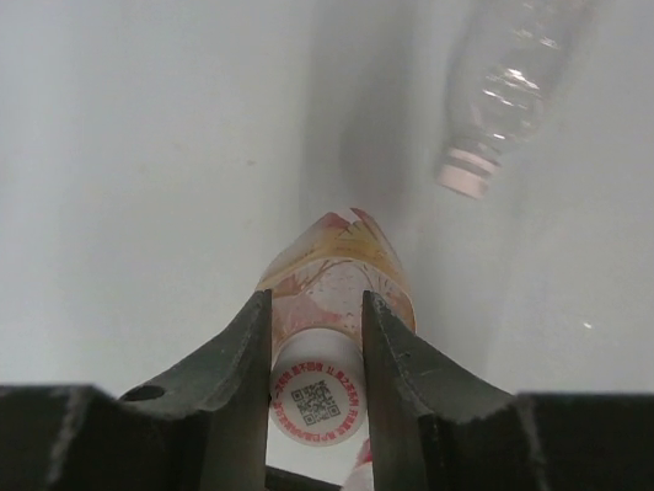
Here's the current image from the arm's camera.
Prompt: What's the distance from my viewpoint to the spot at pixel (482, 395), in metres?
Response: 0.072 m

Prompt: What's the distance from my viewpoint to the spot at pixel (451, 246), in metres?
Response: 0.345 m

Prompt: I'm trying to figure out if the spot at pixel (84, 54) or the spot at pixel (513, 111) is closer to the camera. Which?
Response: the spot at pixel (513, 111)

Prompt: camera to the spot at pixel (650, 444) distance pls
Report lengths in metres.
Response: 0.032 m

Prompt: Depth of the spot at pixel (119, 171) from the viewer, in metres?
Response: 0.427 m

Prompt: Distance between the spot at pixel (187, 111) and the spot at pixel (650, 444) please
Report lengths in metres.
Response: 0.416 m

